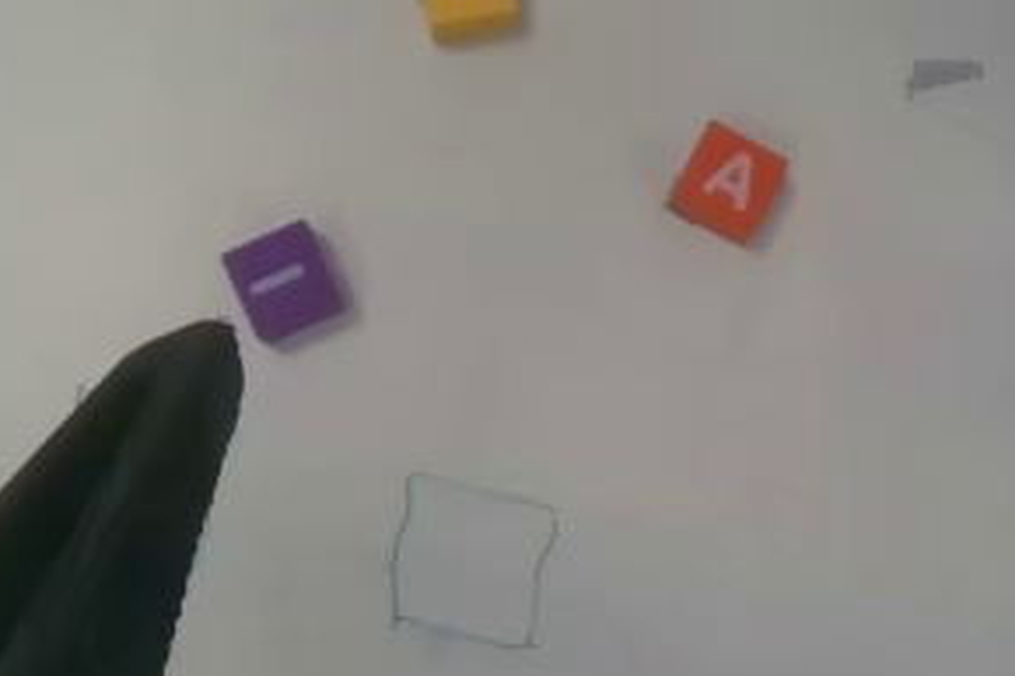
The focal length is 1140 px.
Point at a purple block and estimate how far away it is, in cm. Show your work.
Pixel: (278, 267)
Endpoints: (264, 234), (306, 327)
Size in pixels = √((306 - 264)² + (327 - 234)²) = 102 px
Real size ≈ 3.2 cm
Depth = focal length · real size / size in pixels = 1140 · 3.2 / 102 = 35.8 cm
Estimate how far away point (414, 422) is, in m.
0.376
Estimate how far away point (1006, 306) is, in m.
0.393
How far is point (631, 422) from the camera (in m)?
0.381
